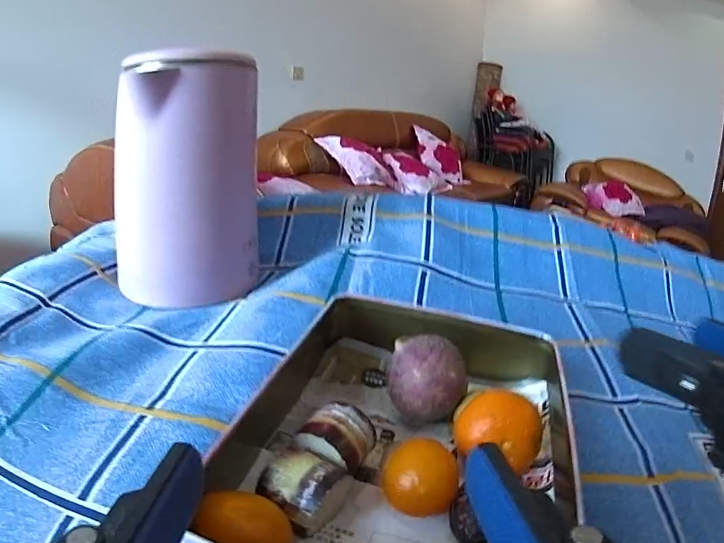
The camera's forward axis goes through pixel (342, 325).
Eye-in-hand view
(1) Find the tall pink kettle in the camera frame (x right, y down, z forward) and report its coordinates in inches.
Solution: [-4.5, -4.8, 12.2]
